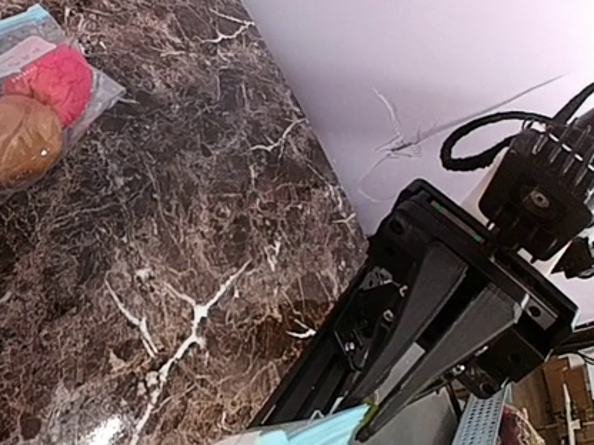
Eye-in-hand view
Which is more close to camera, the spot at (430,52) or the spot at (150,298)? the spot at (150,298)
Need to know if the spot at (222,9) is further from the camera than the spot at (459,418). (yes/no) no
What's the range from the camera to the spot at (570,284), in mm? around 733 millimetres
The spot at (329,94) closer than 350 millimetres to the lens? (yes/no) no
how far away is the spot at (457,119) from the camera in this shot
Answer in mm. around 748 millimetres
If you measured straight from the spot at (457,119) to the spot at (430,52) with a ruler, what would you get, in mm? around 113 millimetres
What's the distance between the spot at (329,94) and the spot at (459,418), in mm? around 665 millimetres
